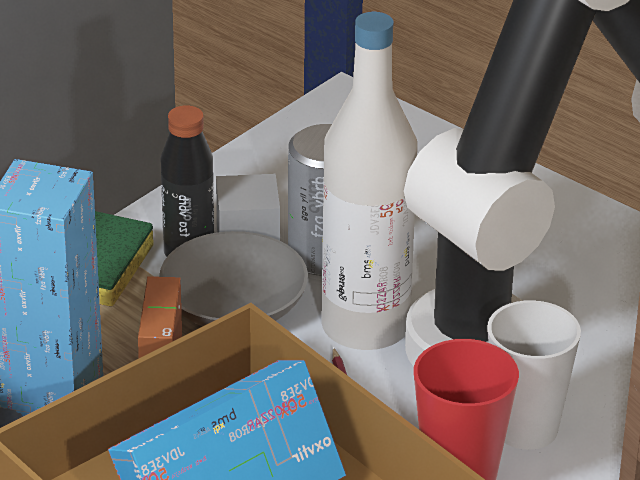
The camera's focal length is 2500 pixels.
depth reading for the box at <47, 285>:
193 cm
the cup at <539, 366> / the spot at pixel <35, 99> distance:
75 cm
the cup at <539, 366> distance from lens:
195 cm
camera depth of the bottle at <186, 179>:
215 cm
